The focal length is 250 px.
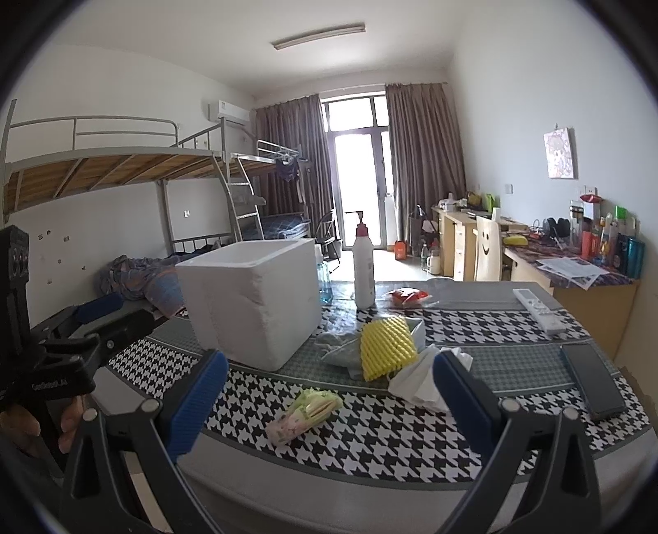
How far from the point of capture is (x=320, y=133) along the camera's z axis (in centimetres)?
356.7

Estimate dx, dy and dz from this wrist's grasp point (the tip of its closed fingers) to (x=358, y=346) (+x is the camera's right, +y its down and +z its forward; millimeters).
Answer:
(40, 58, 221)

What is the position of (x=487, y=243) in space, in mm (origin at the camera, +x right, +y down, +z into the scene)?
(786, -184, 1073)

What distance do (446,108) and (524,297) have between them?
390.5cm

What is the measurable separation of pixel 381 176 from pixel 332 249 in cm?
145.7

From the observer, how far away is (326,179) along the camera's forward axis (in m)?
3.788

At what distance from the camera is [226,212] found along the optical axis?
3451 mm

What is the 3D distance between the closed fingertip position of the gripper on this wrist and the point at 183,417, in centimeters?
8.2

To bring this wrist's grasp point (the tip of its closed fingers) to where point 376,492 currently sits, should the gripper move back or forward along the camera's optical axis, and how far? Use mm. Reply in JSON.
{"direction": "forward", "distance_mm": 32}

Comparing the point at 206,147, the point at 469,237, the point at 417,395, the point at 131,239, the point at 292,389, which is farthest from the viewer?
the point at 206,147

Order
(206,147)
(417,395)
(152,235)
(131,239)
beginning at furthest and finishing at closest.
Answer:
(206,147), (152,235), (131,239), (417,395)

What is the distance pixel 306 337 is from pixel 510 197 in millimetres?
2294

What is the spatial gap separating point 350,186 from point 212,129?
98.83 inches

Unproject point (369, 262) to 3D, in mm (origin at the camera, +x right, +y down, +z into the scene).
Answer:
(77, -35, 491)

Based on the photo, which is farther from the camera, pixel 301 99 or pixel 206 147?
pixel 301 99

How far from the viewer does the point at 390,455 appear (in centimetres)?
20.0

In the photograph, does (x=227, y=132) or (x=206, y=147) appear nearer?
(x=206, y=147)

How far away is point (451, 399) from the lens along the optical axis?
0.084 metres

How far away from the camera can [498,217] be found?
1.619m

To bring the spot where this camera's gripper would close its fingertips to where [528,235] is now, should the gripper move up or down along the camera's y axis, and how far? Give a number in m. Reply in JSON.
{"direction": "up", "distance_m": 0.281}

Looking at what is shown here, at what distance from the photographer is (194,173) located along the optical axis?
7.932 ft

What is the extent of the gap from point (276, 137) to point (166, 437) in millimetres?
4558

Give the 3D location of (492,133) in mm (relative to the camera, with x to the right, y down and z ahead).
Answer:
(1659, -1496, 1839)

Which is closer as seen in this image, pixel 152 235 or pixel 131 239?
pixel 131 239

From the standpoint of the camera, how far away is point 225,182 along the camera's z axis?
1865 mm

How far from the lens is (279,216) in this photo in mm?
3992

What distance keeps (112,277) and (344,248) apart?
3488 mm
